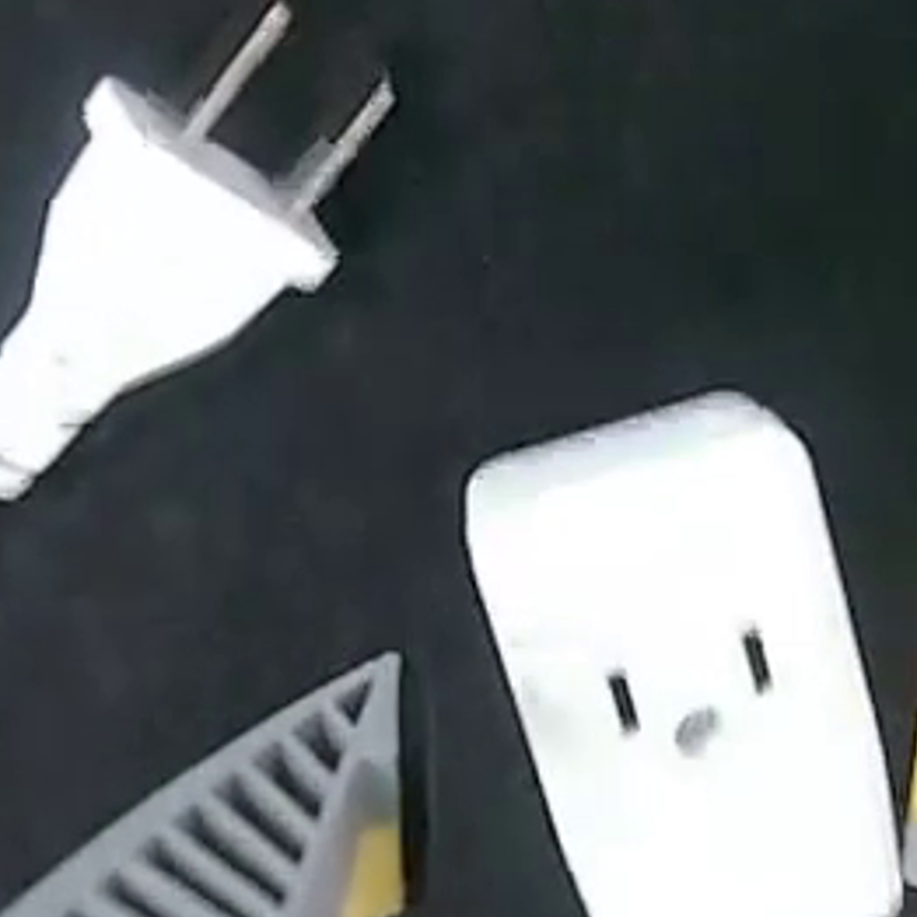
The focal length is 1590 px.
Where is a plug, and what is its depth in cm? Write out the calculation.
Pixel: (652, 551)
Endpoints: (536, 772), (861, 677)
Size in the image = √((861 - 536)² + (772 - 677)²) = 339 px
Real size ≈ 2.9 cm
Depth = focal length · real size / size in the image = 1590 · 2.9 / 339 = 13.6 cm
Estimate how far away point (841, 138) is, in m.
0.15
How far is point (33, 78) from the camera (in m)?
0.15
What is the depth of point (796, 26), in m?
0.15
